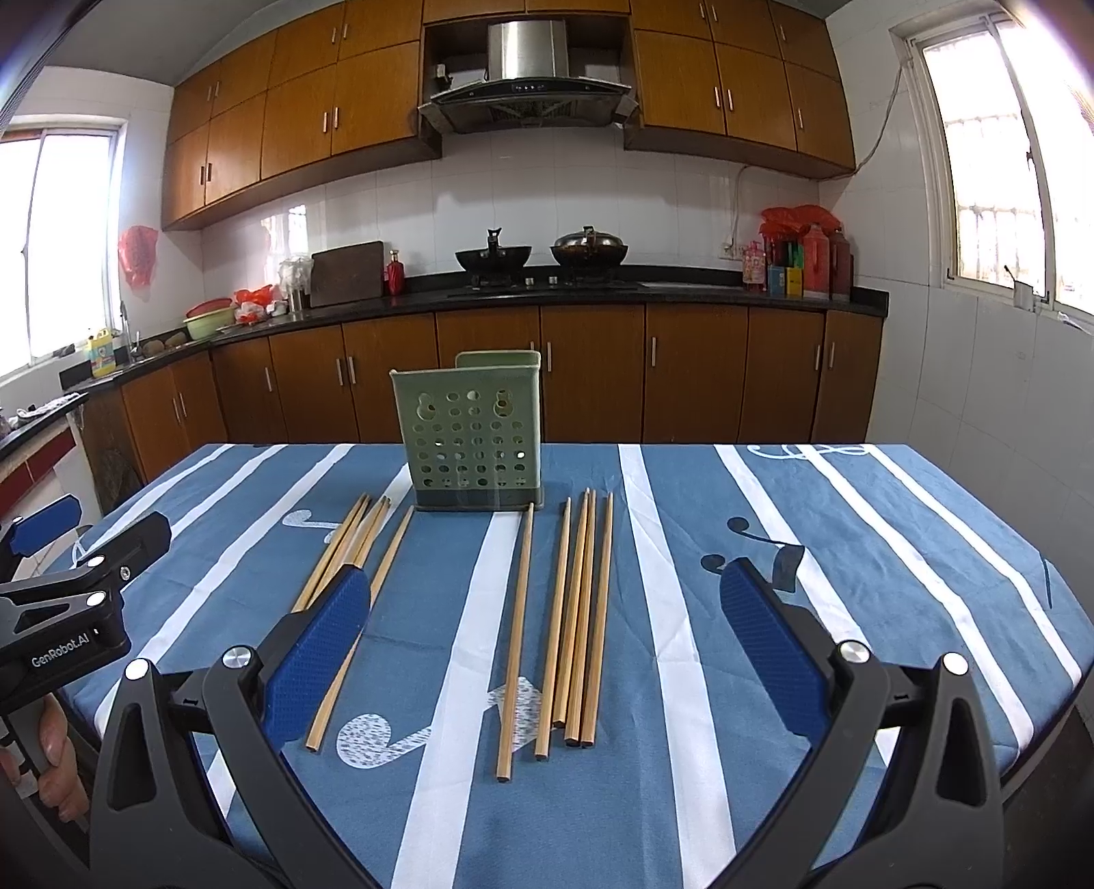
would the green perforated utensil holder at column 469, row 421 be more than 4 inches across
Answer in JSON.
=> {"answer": true}
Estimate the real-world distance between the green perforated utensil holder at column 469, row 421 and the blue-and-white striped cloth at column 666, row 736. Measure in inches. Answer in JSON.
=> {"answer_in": 11.5}
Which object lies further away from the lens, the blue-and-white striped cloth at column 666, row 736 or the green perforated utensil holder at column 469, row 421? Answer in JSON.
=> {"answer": "green perforated utensil holder"}
